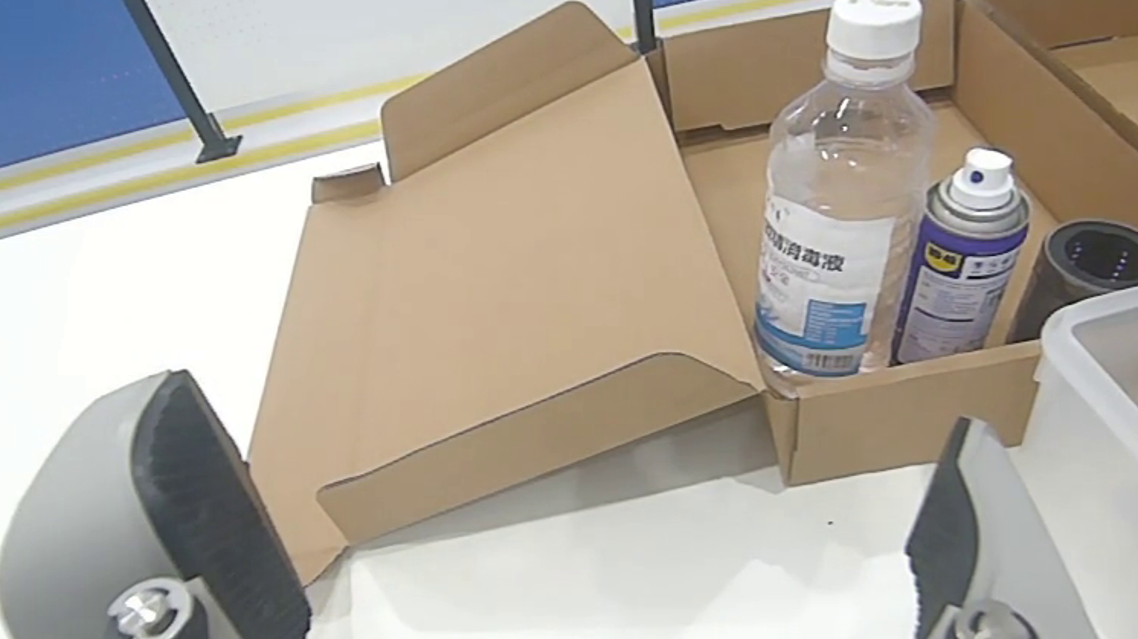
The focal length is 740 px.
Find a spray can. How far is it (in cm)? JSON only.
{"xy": [978, 214], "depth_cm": 29.4}
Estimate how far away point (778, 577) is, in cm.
31.0
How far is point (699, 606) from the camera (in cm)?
30.7
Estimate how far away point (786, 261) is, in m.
0.306
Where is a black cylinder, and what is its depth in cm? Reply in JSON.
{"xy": [1086, 258], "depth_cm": 32.0}
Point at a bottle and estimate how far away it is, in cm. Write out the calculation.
Pixel: (848, 147)
Edge pixels: (767, 177), (922, 193)
Apparent size = √((922 - 767)² + (193 - 177)²) = 156 px
True size ≈ 5.8 cm
Depth = focal length · true size / apparent size = 740 · 5.8 / 156 = 27.5 cm
